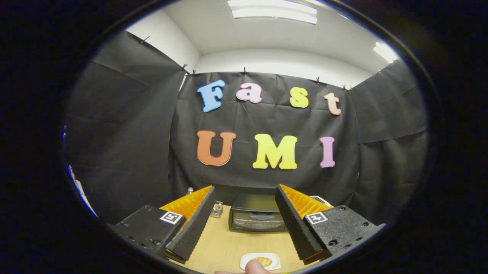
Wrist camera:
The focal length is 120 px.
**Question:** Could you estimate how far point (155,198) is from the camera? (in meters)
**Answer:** 0.622 meters

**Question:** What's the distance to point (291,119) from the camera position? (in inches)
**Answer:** 39.4 inches

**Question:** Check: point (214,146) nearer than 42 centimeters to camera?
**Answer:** no

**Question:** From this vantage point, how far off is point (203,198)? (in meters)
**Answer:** 0.105 meters

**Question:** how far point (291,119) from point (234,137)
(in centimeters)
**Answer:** 51.1 centimeters

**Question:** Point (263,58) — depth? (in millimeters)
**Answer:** 1484 millimeters

